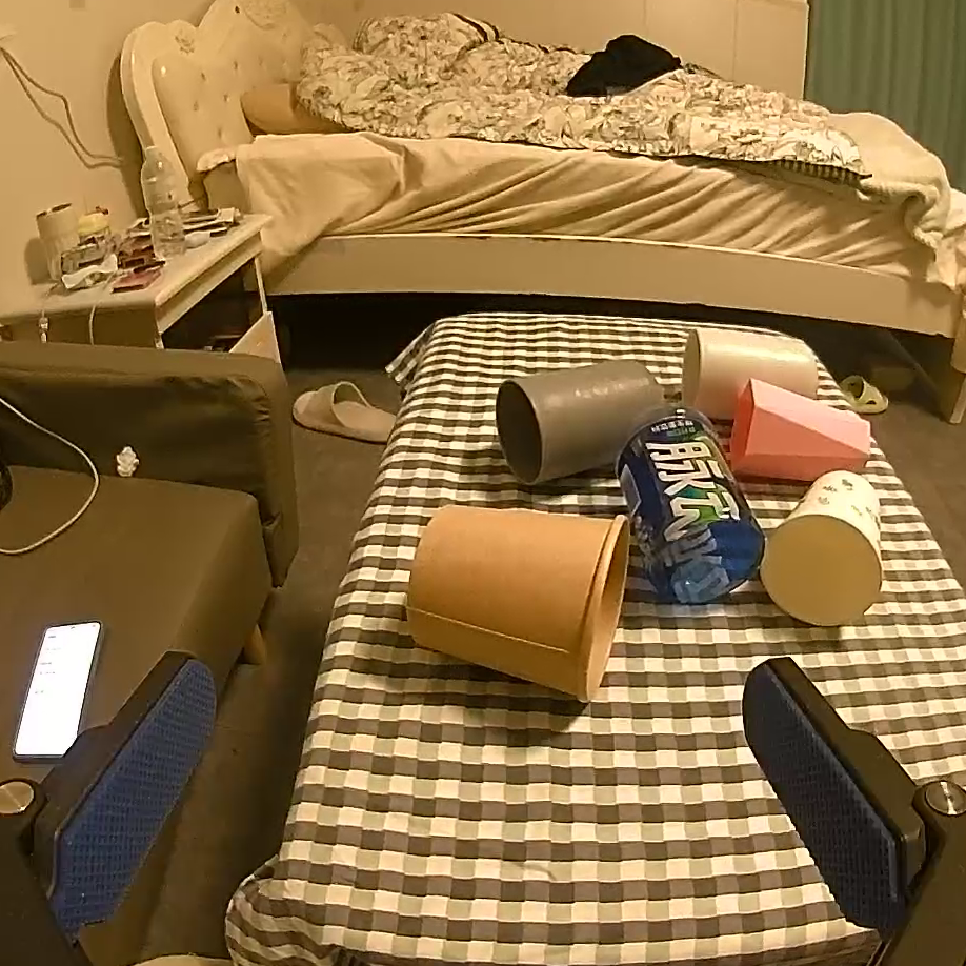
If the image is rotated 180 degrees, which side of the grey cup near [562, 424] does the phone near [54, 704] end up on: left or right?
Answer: right
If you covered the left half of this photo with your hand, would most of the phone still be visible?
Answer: no
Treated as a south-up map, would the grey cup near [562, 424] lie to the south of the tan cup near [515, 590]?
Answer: yes
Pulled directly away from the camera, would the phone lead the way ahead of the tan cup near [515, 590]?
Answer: yes
